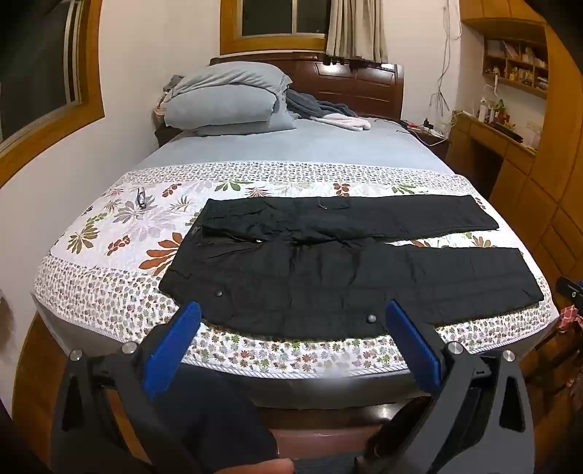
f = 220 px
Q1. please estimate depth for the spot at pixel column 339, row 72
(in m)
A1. The depth is 1.550 meters.

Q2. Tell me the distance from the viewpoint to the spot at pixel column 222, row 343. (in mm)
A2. I'd estimate 325 millimeters.

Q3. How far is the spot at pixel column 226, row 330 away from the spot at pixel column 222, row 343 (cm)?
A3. Best guess: 2.4 centimeters.

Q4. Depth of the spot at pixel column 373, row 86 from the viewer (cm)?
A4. Estimated at 158.3 centimeters.

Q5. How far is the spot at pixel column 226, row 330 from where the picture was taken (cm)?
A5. I'd say 34.1 centimeters.

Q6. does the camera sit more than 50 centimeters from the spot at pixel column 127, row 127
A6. yes

